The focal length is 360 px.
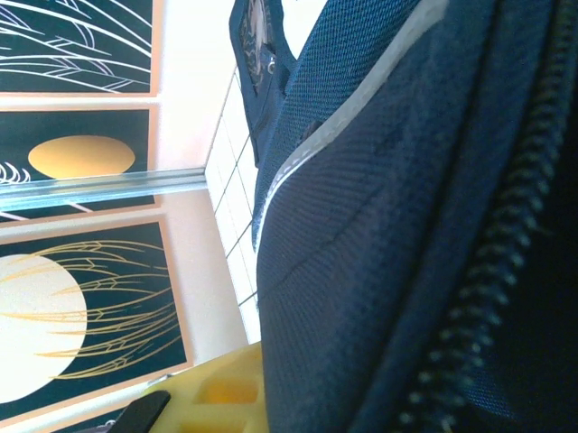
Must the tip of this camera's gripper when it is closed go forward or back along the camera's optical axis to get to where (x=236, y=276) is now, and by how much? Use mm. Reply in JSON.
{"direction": "forward", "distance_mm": 597}

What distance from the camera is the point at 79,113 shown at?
0.57 m

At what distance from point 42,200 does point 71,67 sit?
0.34 metres

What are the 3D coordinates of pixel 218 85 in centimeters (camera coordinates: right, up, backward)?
(-11.7, 22.4, -58.9)

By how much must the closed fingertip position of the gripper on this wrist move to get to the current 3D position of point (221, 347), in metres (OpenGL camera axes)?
(-0.139, -0.226, -0.634)

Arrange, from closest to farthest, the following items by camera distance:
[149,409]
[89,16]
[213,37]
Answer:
[149,409]
[89,16]
[213,37]

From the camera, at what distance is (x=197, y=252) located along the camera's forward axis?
0.79m

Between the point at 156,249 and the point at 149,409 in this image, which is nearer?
the point at 149,409

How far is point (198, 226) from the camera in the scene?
0.81 m

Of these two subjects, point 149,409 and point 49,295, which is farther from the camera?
point 49,295

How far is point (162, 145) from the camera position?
71.0 cm

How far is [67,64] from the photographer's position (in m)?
0.48

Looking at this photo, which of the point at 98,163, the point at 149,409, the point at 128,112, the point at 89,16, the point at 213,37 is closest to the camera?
the point at 149,409

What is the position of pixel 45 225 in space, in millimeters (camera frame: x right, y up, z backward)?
(-486, -9, -707)

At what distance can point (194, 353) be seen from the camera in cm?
71.0

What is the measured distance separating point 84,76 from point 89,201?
32.2cm

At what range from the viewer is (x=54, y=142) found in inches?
24.01

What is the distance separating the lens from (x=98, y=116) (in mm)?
585

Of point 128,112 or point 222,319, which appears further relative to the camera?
point 222,319

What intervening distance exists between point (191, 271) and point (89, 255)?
0.20 metres

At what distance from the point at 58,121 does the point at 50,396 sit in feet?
1.53

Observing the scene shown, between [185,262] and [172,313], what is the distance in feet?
0.36

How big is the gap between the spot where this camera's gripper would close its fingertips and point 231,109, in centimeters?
52.4

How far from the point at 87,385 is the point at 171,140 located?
0.48 metres

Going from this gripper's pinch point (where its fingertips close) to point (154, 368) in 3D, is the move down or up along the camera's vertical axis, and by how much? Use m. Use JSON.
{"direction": "down", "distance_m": 0.250}

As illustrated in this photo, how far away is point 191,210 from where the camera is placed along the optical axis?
2.696 ft

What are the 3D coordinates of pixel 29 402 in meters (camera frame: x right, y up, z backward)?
(-0.439, -0.309, -0.598)
